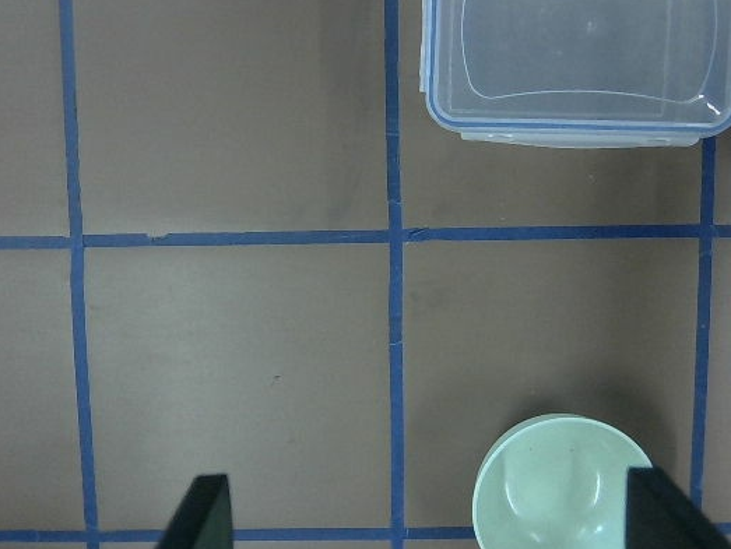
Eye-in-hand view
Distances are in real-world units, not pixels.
[request] For the log: distance between the spot at pixel (561, 359) and the spot at pixel (167, 426)? Roughly is fine.
[reply] roughly 0.31 m
[request] Where in the image can you see the green bowl?
[reply] (562, 500)
